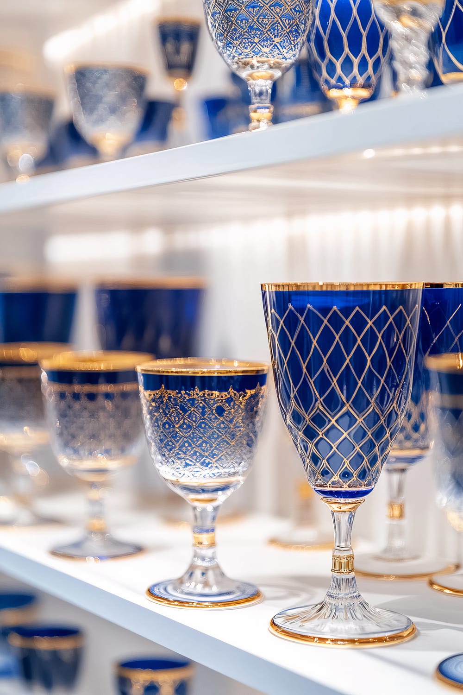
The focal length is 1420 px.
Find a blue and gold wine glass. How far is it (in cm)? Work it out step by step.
Location: (343, 425)
Edge pixels: (343, 286), (343, 644)
Size in the image = 644 - 286 = 358 px
Physical size: about 18.0 cm
Depth = focal length * physical size / size in the image = 1420 * 18.0 / 358 = 71.4 cm
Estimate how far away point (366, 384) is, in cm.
70.7
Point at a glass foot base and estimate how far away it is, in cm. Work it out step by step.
Location: (343, 625)
Edge pixels: (271, 622), (415, 628)
Size in the image = sqrt((415 - 271)^2 + (628 - 622)^2) = 144 px
Physical size: about 7.5 cm
Depth = focal length * physical size / size in the image = 1420 * 7.5 / 144 = 74.0 cm
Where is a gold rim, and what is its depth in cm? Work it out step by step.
Location: (339, 286)
Edge pixels: (260, 286), (422, 285)
Size in the image = sqrt((422 - 260)^2 + (286 - 285)^2) = 162 px
Physical size: about 8.0 cm
Depth = focal length * physical size / size in the image = 1420 * 8.0 / 162 = 70.1 cm
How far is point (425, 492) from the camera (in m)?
0.97
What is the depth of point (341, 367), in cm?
70.3
